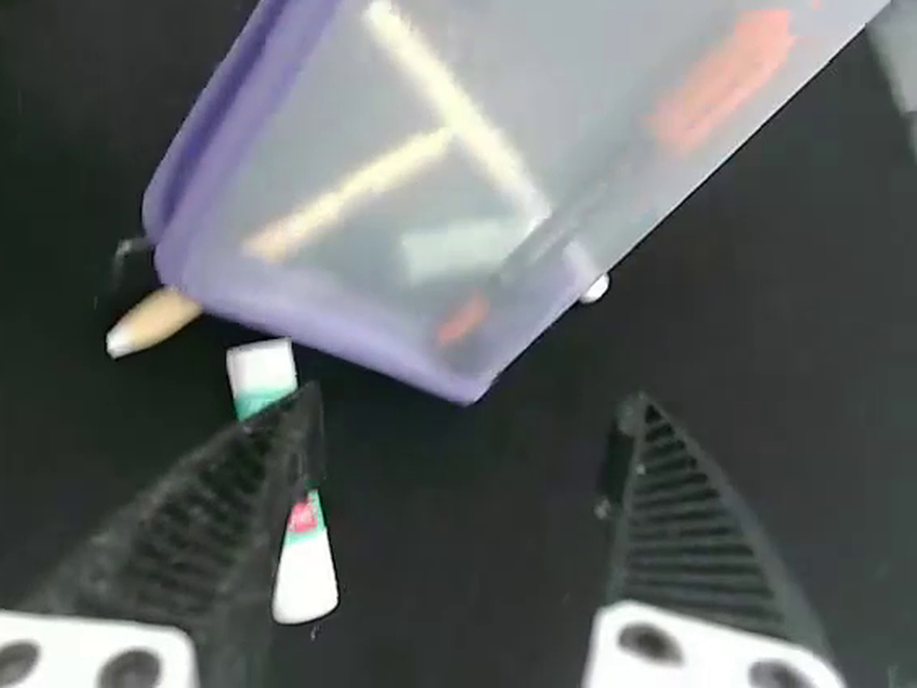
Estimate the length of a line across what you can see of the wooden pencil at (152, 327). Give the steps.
True size ≈ 1.3 cm
Opposite edges: (137, 305), (162, 341)
Apparent size = sqrt((162 - 137)^2 + (341 - 305)^2) = 44 px
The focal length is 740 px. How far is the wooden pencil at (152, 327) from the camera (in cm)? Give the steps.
Depth = focal length * true size / apparent size = 740 * 1.3 / 44 = 21.9 cm
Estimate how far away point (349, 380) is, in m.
0.254
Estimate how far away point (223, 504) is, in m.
0.100
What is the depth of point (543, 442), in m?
0.285
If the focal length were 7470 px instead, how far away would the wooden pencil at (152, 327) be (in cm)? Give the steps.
Depth = focal length * true size / apparent size = 7470 * 1.3 / 44 = 220.7 cm
